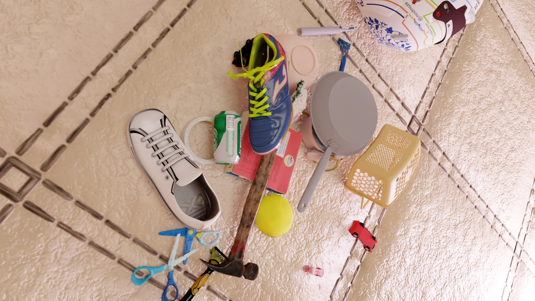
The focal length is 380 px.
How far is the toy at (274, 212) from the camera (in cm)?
82.3
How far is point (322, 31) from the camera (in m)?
0.954
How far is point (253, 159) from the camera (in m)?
0.803
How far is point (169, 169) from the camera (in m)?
0.637
